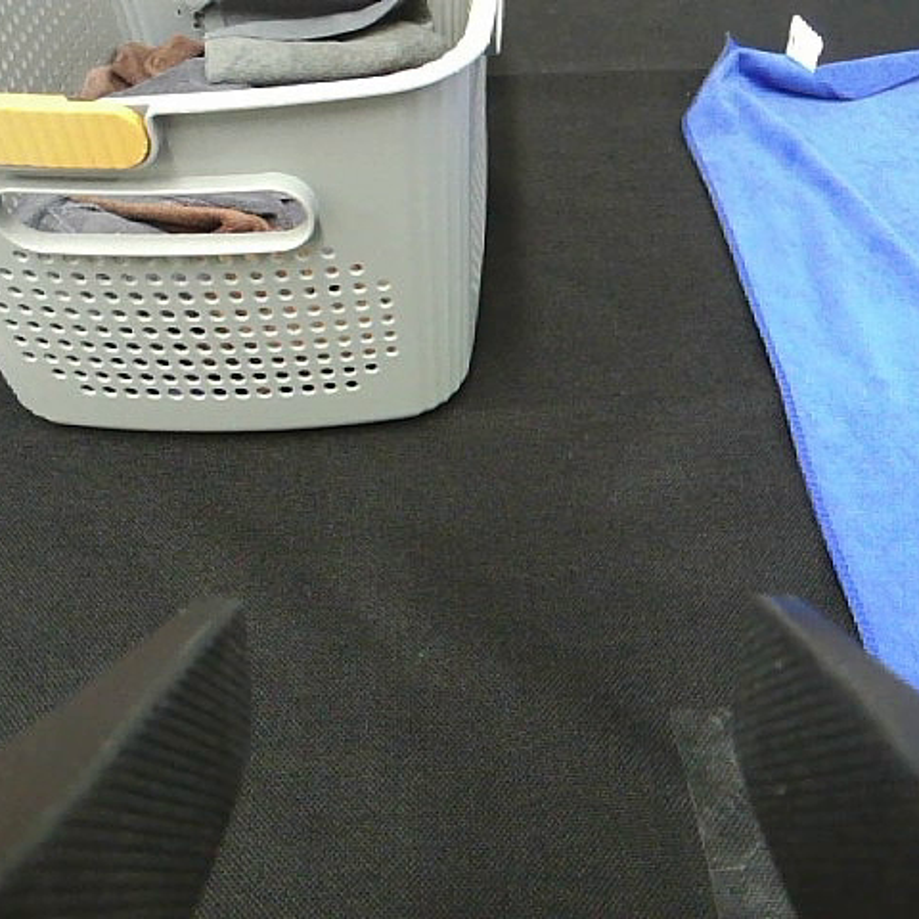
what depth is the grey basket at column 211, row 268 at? 39.7 centimeters
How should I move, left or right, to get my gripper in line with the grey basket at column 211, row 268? left
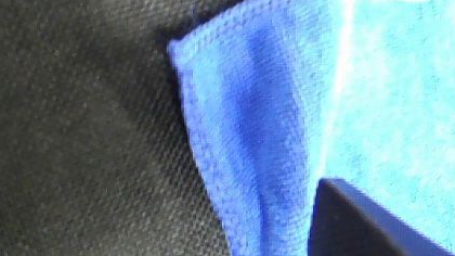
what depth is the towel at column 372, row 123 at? 15.2 centimeters
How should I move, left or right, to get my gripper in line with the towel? right
